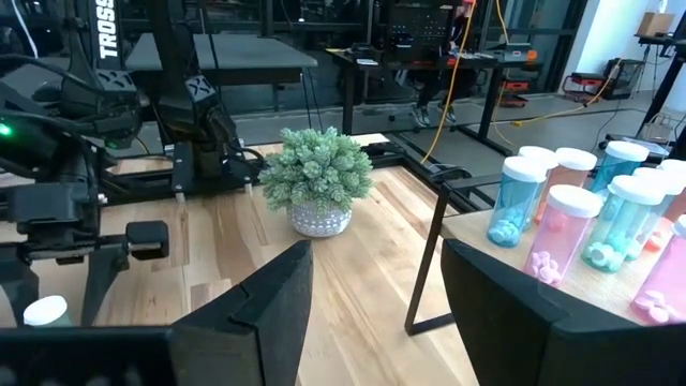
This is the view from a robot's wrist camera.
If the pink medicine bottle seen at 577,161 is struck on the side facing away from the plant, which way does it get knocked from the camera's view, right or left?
left
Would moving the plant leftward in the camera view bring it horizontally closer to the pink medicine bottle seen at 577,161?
no
